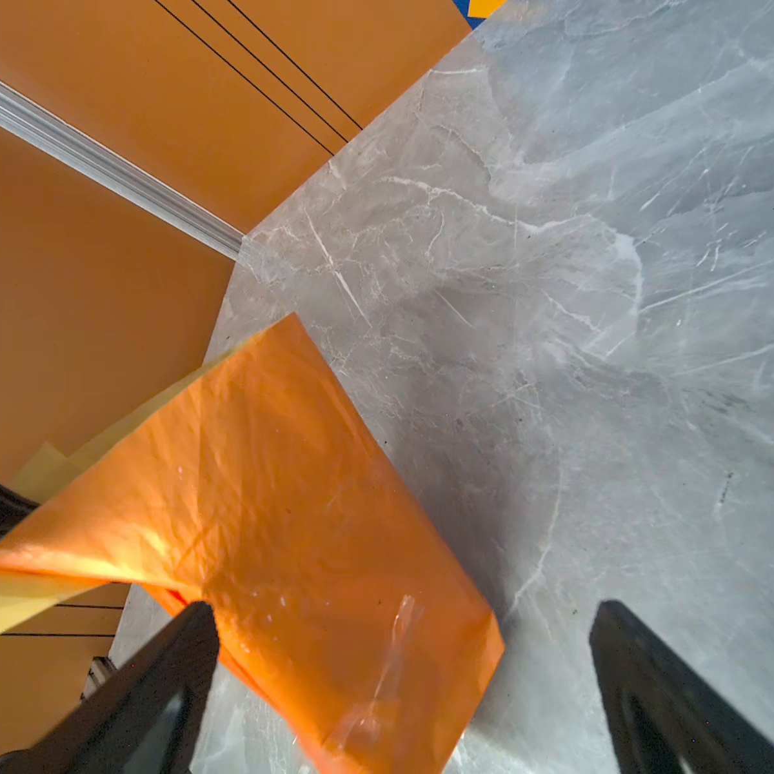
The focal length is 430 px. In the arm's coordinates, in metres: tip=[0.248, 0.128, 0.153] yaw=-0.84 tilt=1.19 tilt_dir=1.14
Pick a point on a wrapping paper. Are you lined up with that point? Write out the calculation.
Wrapping paper: at (249, 506)
Spot straight below the gripper: (648, 647)
Error right in the image ≈ -0.068 m
Error up in the image ≈ 0.037 m
Image right, in the arm's axes = (cos(yaw), sin(yaw)) = (cos(-0.84), sin(-0.84)) = (0.667, -0.745)
Image up, in the arm's axes = (-sin(yaw), cos(yaw)) = (0.745, 0.667)
Move = error right · image right + error up · image up = -0.068 · (0.667, -0.745) + 0.037 · (0.745, 0.667) = (-0.018, 0.075) m
New position = tip + move = (0.248, 0.128) + (-0.018, 0.075) = (0.230, 0.203) m
Length of the move = √((-0.018)² + 0.075²) = 0.077 m
Lined up (within 0.02 m)? 0.077 ≥ 0.02, so no
